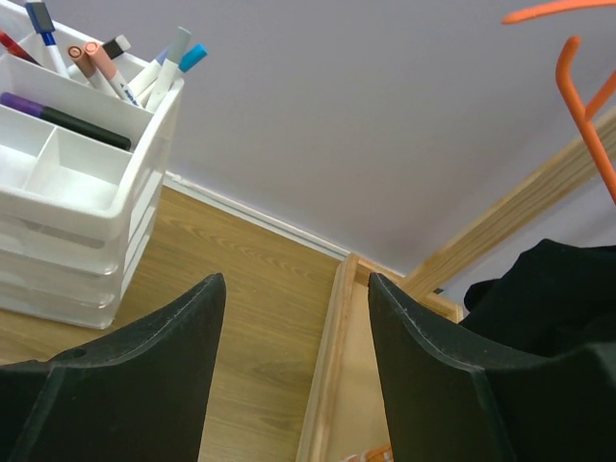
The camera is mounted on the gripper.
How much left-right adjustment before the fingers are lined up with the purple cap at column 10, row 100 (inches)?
10.0 in left.
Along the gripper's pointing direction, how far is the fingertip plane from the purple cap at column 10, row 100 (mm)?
217 mm.
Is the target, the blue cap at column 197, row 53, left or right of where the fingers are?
Left.
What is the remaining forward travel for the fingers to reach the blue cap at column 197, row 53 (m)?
0.285 m.
